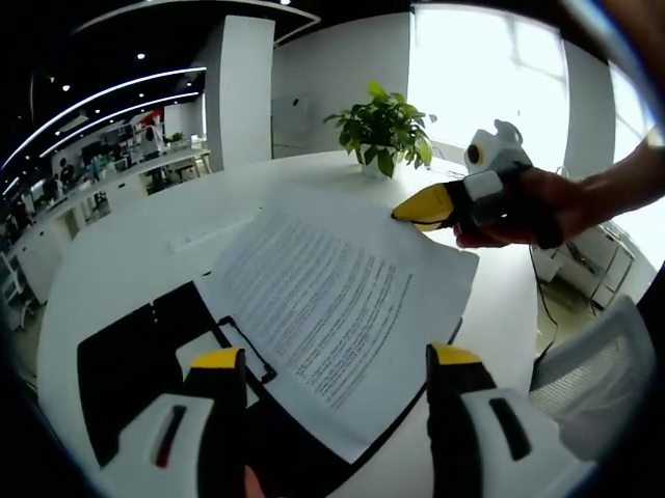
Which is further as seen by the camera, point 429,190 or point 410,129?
point 410,129

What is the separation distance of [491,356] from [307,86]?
3491mm

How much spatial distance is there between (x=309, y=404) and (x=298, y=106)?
339.1 cm

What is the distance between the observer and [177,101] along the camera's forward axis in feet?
13.570

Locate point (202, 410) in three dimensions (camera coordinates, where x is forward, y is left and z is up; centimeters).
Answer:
(4.6, 4.2, -5.1)

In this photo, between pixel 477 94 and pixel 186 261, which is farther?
pixel 477 94

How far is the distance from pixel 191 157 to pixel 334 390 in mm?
2394

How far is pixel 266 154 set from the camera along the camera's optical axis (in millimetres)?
2740

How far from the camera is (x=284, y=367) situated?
0.588 feet

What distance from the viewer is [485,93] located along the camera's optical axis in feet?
4.468

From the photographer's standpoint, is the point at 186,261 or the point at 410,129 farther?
the point at 410,129

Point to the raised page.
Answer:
[334,301]

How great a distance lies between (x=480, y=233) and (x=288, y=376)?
0.218 meters

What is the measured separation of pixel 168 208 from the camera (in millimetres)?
524

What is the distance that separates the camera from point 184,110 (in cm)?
449.6

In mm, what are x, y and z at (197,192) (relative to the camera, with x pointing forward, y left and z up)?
(631, 474, 197)

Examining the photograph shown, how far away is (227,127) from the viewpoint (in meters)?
2.098

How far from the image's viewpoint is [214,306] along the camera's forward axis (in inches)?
9.19
